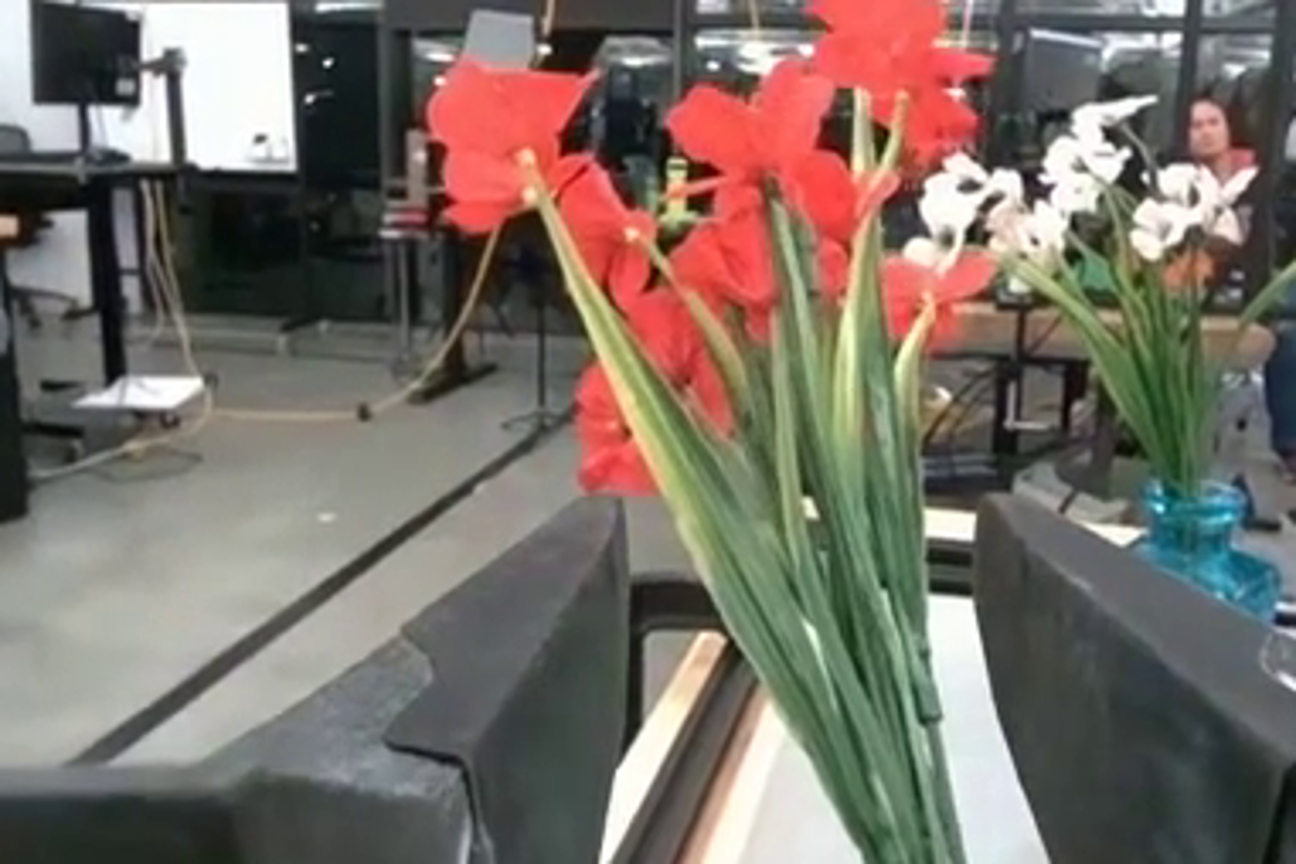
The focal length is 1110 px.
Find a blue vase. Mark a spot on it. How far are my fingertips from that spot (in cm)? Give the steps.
Where the fingertips would meet: at (804, 550), depth ≈ 11.0 cm
Blue vase: at (1192, 518), depth ≈ 49.2 cm
Ahead = object depth - fingertip depth = 49.2 - 11.0 = 38.2 cm
Right of the fingertips ≈ 21.0 cm
Down from the fingertips ≈ 5.3 cm
Total distance = sqrt(ahead^2 + right^2 + down^2) = sqrt(38.2^2 + 21.0^2 + 5.3^2) = 43.9 cm
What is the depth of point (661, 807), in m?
0.445
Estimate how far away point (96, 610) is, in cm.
261.0
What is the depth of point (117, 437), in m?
3.749
